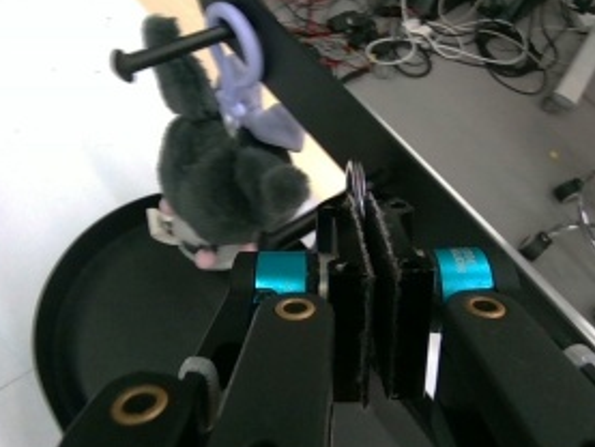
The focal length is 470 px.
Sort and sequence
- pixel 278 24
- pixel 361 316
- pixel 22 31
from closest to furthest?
pixel 361 316 → pixel 278 24 → pixel 22 31

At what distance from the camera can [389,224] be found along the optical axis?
92 millimetres

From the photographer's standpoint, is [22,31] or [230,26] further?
[22,31]

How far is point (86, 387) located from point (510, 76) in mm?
1469

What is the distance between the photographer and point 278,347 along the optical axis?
61 millimetres

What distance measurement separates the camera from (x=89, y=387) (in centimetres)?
25.6

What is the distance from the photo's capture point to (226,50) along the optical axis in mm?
162

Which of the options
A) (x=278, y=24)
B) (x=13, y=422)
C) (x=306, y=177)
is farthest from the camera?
(x=13, y=422)

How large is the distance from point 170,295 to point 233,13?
19.1cm

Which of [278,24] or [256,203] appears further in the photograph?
[256,203]

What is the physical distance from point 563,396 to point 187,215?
16.8cm

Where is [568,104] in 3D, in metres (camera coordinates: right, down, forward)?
(0.770, -0.339, 1.292)

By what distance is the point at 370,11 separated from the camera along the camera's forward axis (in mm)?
1407

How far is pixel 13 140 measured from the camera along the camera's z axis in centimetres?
32.1

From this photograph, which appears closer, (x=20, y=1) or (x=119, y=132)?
(x=119, y=132)

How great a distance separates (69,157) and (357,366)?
0.977 ft

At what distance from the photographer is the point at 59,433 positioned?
0.247 metres

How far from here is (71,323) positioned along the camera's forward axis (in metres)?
0.268

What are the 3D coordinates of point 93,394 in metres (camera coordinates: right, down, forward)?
(-0.109, 0.092, 0.255)

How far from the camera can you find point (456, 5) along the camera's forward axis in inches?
57.82

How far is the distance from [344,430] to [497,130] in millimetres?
1211

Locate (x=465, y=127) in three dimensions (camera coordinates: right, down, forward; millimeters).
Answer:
(466, -266, 1276)

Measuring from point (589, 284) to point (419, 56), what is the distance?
0.777 m
